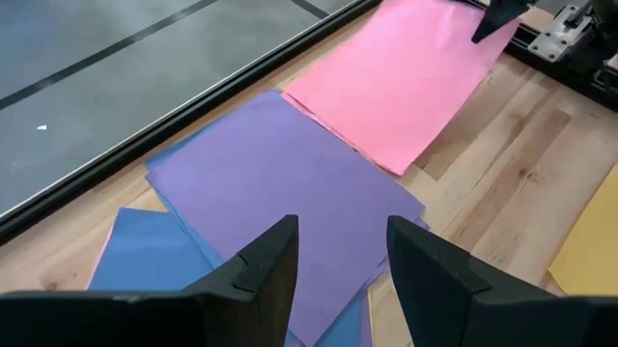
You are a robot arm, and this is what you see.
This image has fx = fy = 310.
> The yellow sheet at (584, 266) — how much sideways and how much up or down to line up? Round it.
right 33 centimetres, down 18 centimetres
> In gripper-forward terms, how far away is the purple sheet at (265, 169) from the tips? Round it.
32 centimetres
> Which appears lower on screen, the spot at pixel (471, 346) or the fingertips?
the spot at pixel (471, 346)
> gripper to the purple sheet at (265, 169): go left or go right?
left
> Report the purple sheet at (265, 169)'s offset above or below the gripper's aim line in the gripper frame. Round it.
down 9 centimetres
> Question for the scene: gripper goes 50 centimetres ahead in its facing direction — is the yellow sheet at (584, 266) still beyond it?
no
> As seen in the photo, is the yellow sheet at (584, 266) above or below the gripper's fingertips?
below
